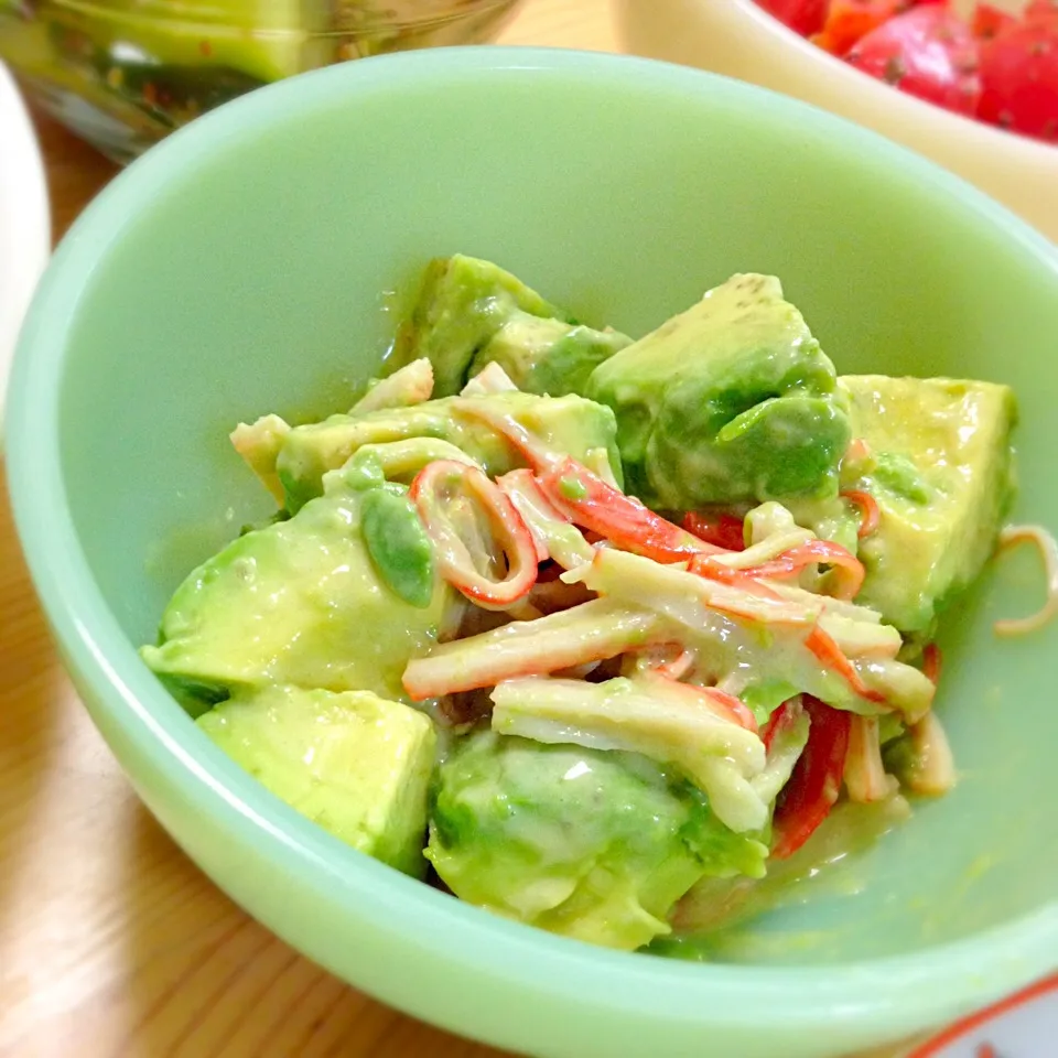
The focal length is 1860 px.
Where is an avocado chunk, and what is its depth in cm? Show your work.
Location: (455, 429)
Opposite edges: (280, 452), (614, 422)
Apparent span = √((614 − 280)² + (452 − 422)²) = 335 px
Physical span ≈ 3.7 cm
Depth = focal length × physical span / apparent span = 1860 × 3.7 / 335 = 20.5 cm
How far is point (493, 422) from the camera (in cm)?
20.6
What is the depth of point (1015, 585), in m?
0.208
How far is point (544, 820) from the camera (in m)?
0.178
